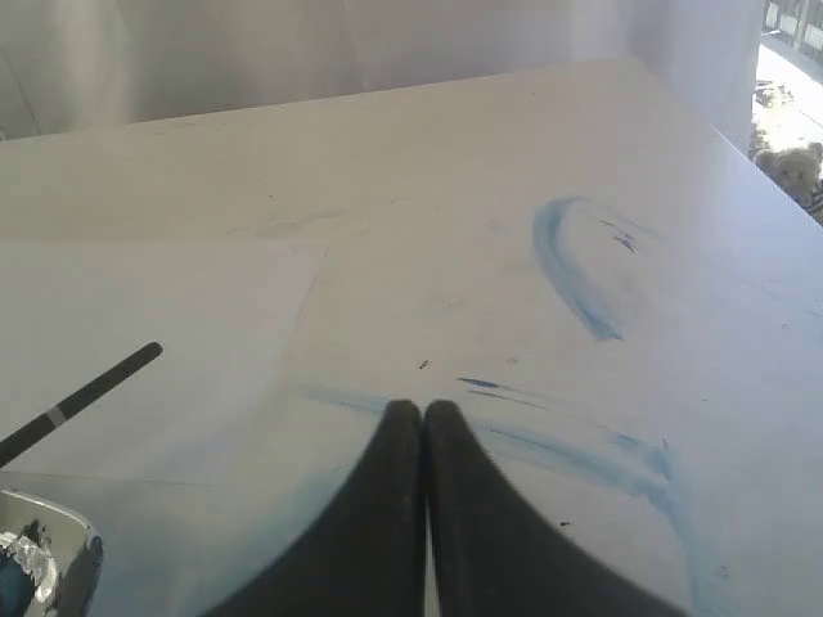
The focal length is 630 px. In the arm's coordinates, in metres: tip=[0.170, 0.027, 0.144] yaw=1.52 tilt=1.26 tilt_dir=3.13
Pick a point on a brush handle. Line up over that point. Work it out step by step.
Brush handle: at (84, 397)
Where the gripper would land: below the picture
Gap right in the picture ≈ -0.176 m
Gap up in the picture ≈ 0.142 m
Picture right, in the arm's axes = (cos(yaw), sin(yaw)) = (cos(1.52), sin(1.52)) = (0.051, 0.999)
Picture up, in the arm's axes = (-sin(yaw), cos(yaw)) = (-0.999, 0.051)
Move = gap right × picture right + gap up × picture up = -0.176 × (0.051, 0.999) + 0.142 × (-0.999, 0.051) = (-0.151, -0.169) m
Goal = tip + move = (0.170, 0.027) + (-0.151, -0.169) = (0.019, -0.142) m
Distance to move = √((-0.151)² + (-0.169)²) = 0.227 m
Lined up to begin with (within 0.02 m)? 0.227 ≥ 0.02, so no
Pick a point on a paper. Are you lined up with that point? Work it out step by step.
Paper: at (154, 310)
Where the gripper would land: below the picture
Gap right in the picture ≈ -0.187 m
Gap up in the picture ≈ 0.249 m
Picture right, in the arm's axes = (cos(yaw), sin(yaw)) = (cos(1.52), sin(1.52)) = (0.051, 0.999)
Picture up, in the arm's axes = (-sin(yaw), cos(yaw)) = (-0.999, 0.051)
Move = gap right × picture right + gap up × picture up = -0.187 × (0.051, 0.999) + 0.249 × (-0.999, 0.051) = (-0.258, -0.174) m
Goal = tip + move = (0.170, 0.027) + (-0.258, -0.174) = (-0.088, -0.147) m
Distance to move = √((-0.258)² + (-0.174)²) = 0.311 m
Lined up (within 0.02 m)? 0.311 ≥ 0.02, so no
